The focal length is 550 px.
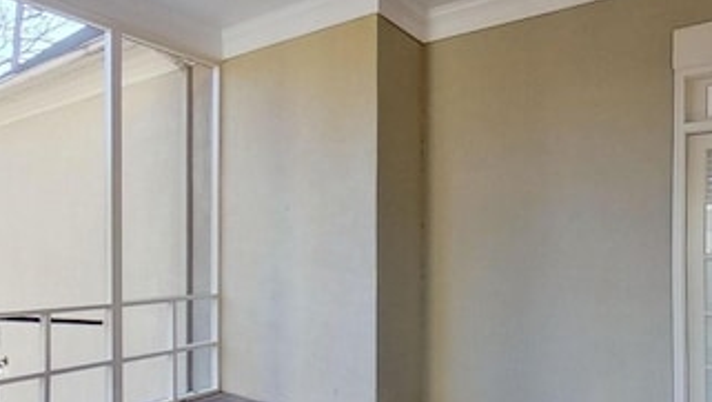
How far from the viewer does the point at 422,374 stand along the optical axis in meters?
4.14

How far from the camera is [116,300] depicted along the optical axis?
12.7ft

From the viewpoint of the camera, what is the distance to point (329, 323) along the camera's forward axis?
392 cm

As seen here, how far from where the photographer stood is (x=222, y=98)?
476cm

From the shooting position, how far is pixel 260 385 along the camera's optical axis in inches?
170

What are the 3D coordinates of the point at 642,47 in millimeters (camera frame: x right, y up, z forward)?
(1745, 924, 3447)

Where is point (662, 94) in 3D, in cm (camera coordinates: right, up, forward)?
(183, 63, 336)

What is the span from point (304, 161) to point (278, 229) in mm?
585

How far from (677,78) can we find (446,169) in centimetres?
156

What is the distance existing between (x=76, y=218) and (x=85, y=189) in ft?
1.01

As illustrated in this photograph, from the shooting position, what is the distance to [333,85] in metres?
4.04

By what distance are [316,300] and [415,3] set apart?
2.31 meters

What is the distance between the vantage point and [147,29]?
421 cm

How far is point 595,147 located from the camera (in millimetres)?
3566

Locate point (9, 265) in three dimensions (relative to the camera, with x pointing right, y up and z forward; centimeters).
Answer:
(-364, -69, 563)

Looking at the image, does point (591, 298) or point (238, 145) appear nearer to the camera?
point (591, 298)

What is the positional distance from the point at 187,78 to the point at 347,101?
183 centimetres

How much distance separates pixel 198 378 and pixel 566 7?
403 centimetres

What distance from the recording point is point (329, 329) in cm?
392

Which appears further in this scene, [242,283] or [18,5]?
[242,283]

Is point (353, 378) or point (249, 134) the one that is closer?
point (353, 378)
